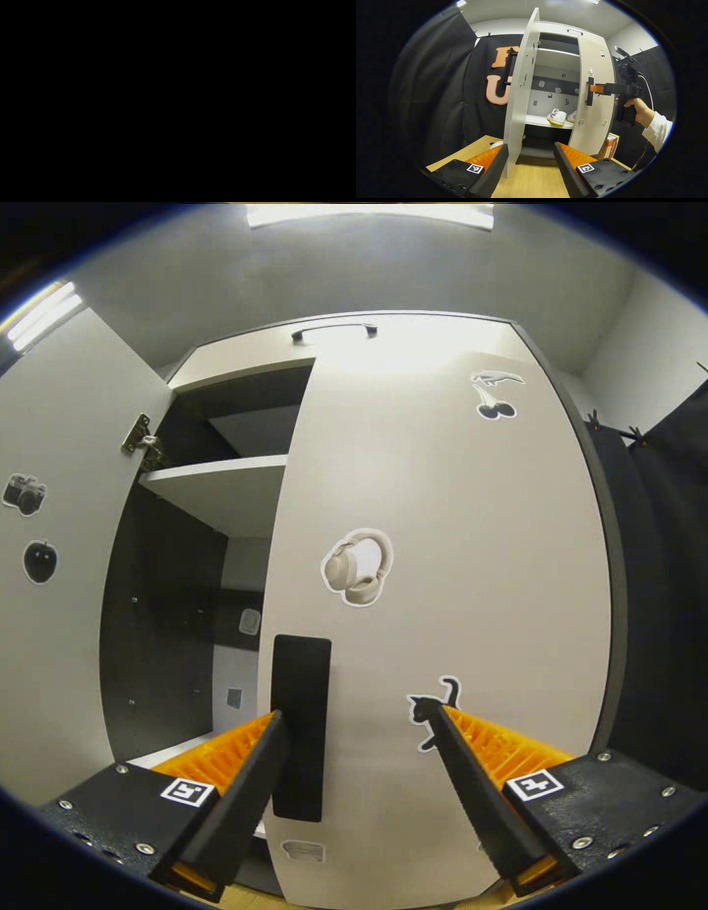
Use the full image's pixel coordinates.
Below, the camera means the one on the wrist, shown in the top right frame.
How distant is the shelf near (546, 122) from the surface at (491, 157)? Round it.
about 41 cm
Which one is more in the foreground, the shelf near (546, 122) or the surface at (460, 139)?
the shelf near (546, 122)
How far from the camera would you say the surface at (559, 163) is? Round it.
about 10 cm
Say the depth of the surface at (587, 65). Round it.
about 41 cm
